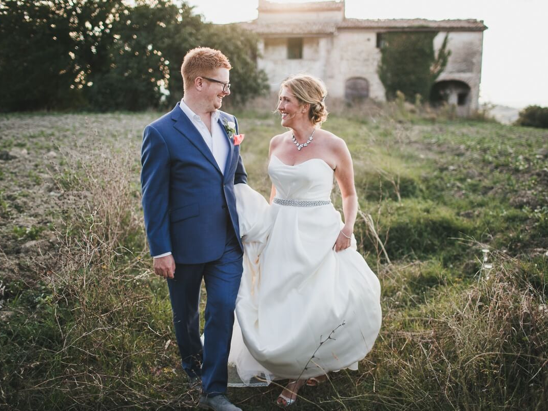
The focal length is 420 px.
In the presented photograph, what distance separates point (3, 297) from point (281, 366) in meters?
2.55

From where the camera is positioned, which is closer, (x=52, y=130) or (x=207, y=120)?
(x=207, y=120)

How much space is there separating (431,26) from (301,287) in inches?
1130

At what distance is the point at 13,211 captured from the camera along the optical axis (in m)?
5.20

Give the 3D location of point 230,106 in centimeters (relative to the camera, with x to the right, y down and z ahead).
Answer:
(-245, -554, 2354)

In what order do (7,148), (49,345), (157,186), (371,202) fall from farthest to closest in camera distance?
1. (7,148)
2. (371,202)
3. (49,345)
4. (157,186)

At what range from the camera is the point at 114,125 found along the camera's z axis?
1294 cm

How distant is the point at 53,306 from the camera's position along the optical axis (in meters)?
3.52

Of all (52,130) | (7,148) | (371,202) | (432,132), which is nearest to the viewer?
(371,202)

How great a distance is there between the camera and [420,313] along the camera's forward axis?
13.1 ft

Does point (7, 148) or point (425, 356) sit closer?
point (425, 356)

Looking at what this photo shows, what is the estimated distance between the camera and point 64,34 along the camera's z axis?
23947 millimetres

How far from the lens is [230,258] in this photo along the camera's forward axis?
3052 millimetres

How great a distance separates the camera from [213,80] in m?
2.91

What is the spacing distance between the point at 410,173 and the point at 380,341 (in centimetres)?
497

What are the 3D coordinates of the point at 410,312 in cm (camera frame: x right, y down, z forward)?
(130, 101, 398)

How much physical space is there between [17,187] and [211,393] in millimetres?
4768

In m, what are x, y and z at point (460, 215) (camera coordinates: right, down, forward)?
(2.74, 0.14, 6.15)

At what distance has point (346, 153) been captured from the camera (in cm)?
329

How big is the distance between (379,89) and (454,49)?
17.7ft

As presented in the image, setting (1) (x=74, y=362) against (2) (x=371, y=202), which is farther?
(2) (x=371, y=202)

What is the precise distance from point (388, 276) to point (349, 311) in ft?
5.89

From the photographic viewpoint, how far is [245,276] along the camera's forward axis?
316cm
